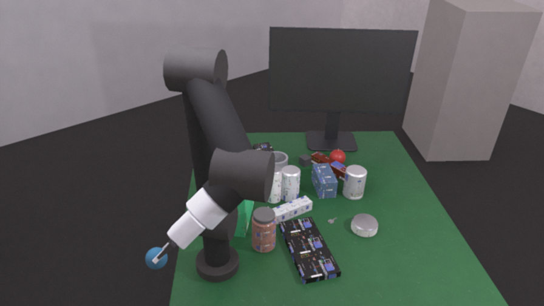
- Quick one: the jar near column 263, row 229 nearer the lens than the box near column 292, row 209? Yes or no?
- Yes.
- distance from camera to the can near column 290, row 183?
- 1.4 m.
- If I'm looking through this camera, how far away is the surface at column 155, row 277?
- 2.0 m.
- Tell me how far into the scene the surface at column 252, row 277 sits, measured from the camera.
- 1.2 m.
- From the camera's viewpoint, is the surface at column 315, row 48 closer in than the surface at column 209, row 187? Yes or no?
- No.
